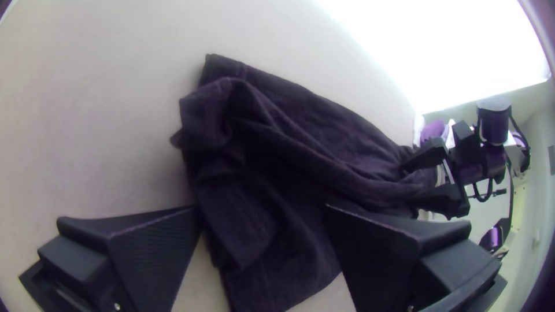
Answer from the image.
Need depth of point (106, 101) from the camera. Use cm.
8.8 cm.

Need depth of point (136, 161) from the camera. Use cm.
9.7 cm.

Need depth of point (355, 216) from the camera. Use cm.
7.6 cm.

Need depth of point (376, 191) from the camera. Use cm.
20.2 cm.

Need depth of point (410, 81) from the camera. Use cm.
67.1 cm.

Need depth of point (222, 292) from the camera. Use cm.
11.3 cm.

